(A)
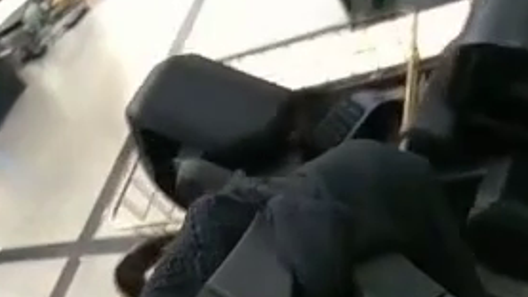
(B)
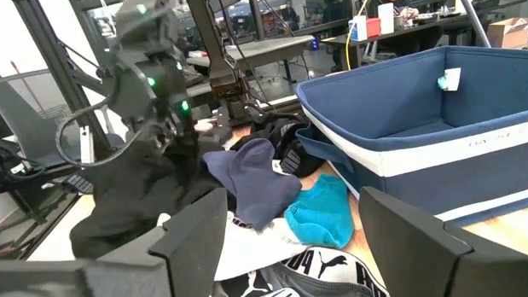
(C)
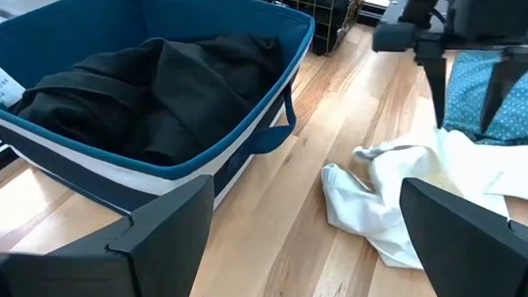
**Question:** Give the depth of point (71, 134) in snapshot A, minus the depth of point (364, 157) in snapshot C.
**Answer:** 2.71 m

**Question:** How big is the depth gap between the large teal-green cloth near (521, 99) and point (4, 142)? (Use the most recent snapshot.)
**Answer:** roughly 0.07 m

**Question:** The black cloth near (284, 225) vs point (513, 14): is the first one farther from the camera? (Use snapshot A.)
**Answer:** no

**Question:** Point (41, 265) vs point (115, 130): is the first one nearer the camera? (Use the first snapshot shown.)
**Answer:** yes

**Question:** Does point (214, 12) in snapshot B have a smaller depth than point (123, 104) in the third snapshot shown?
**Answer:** no

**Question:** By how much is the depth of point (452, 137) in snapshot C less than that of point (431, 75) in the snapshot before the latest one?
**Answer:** 0.07 m

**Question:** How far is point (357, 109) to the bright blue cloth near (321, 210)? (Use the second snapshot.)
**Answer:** roughly 0.21 m

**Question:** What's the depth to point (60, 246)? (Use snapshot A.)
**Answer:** roughly 2.43 m

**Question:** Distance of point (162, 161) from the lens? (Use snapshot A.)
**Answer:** roughly 0.18 m

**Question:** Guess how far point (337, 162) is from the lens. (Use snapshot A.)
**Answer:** roughly 0.10 m

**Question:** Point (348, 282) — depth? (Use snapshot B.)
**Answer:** roughly 0.24 m

